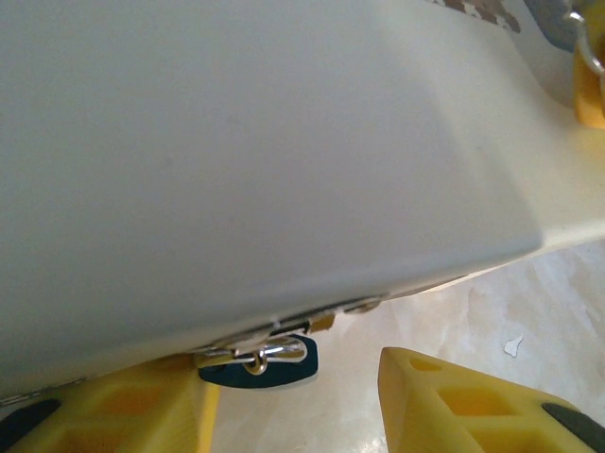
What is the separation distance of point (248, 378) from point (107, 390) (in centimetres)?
2.8

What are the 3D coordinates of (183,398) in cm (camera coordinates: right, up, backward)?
(-2.0, -3.1, -6.7)

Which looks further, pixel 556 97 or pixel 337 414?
pixel 337 414

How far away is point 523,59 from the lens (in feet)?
0.238

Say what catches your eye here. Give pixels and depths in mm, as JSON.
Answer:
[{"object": "padlock", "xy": [260, 362], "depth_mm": 81}]

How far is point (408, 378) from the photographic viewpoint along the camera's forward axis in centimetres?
7.3

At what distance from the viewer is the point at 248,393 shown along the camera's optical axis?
0.350 feet

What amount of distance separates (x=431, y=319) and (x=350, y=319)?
39mm

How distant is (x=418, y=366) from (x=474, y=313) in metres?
0.096

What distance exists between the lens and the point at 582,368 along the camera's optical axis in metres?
0.179

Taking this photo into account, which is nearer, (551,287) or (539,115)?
(539,115)

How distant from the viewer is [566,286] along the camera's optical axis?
20.3 cm

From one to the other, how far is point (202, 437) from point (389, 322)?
82mm

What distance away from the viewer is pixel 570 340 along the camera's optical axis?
0.605 ft

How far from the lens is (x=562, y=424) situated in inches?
2.31

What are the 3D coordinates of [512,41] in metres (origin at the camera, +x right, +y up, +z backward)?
(0.043, 0.038, -0.074)

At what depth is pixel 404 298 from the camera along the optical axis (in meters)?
0.147

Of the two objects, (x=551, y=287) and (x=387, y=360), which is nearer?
(x=387, y=360)
